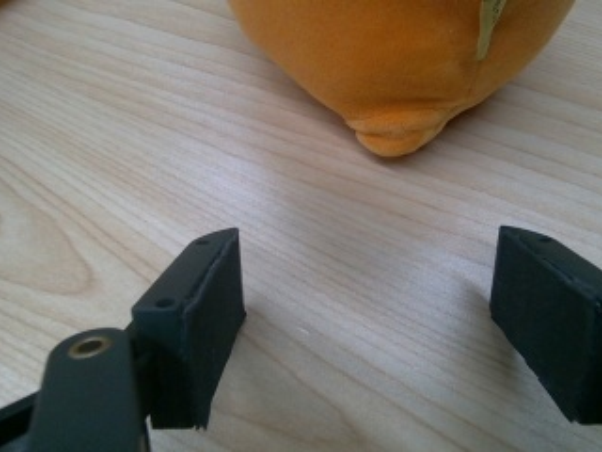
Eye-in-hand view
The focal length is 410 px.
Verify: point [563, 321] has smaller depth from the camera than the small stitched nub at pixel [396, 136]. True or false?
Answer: true
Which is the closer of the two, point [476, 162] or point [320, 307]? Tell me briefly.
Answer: Point [320, 307], by the look of it.
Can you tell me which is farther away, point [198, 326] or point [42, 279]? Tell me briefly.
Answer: That would be point [42, 279].
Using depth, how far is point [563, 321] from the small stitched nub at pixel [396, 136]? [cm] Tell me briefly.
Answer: They're about 6.9 centimeters apart.
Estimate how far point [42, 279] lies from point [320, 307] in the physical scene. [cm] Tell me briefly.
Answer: I'd say 7.9 centimeters.
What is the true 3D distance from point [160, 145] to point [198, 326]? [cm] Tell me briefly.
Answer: They're about 9.2 centimeters apart.
